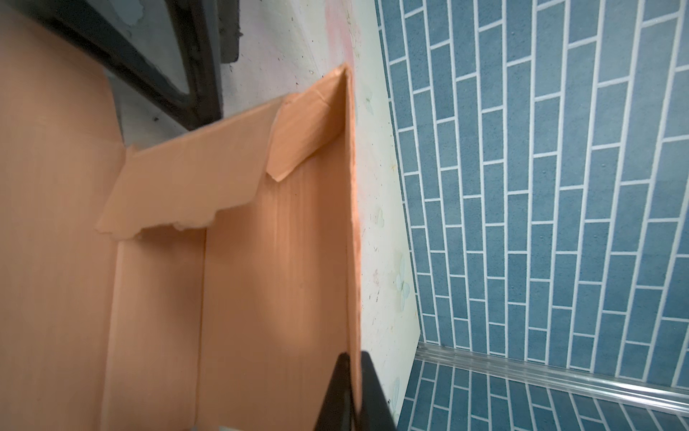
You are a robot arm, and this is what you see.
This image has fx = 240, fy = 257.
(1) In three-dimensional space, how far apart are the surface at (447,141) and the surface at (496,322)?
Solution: Approx. 17.1 in
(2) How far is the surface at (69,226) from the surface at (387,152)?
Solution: Approx. 18.7 in
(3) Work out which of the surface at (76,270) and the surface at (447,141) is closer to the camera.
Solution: The surface at (76,270)
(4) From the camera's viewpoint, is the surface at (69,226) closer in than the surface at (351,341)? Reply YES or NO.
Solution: NO
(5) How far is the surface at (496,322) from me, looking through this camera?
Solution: Approx. 23.9 in
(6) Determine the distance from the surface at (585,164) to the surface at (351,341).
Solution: Approx. 22.0 in
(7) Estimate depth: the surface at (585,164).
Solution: Approx. 16.9 in
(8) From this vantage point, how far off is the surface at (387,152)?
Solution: Approx. 20.1 in
